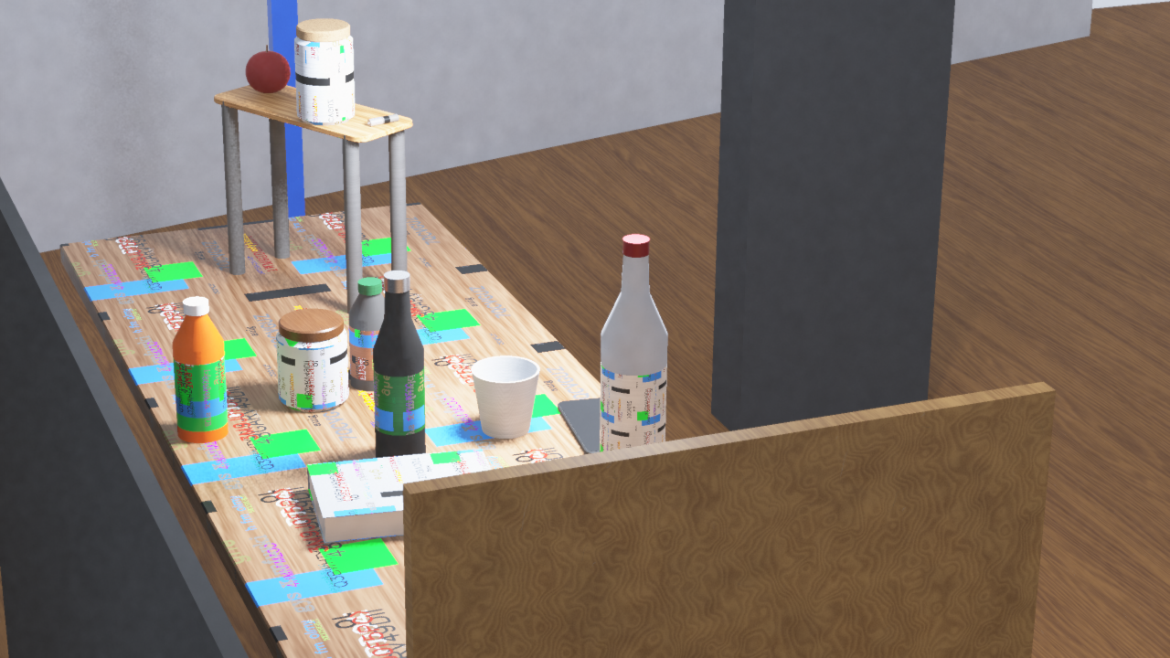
<question>I'd like the distance from the camera to the jar at (324, 71).</question>
<answer>Around 3.16 metres</answer>
<question>Of the two, the spot at pixel (526, 653) and the cup at (505, 395), which is closest to the camera?</question>
<answer>The spot at pixel (526, 653)</answer>
<question>Looking at this photo, what's the depth of the spot at pixel (360, 287)?</question>
<answer>Around 2.98 metres</answer>
<question>distance from camera to the spot at pixel (395, 345)?</question>
<answer>Around 2.76 metres</answer>
<question>Estimate, in the real 3D scene, the distance from the cup at (505, 395) to the jar at (324, 71).</question>
<answer>Around 0.58 metres</answer>
